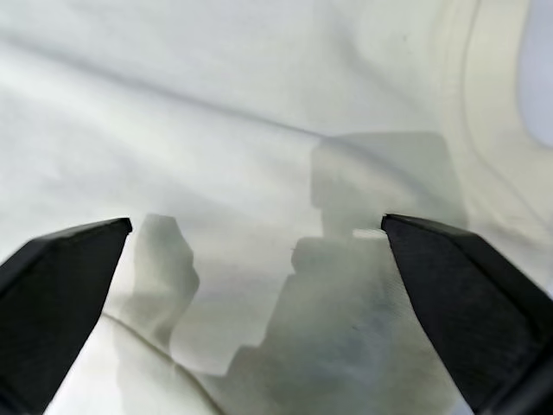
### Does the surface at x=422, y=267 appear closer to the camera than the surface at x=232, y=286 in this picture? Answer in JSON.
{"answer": true}

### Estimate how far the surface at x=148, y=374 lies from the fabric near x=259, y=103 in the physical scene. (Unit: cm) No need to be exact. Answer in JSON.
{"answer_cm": 12}

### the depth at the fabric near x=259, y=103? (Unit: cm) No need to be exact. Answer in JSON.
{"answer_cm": 12}

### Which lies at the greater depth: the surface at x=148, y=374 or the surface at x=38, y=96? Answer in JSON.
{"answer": "surface at x=38, y=96"}

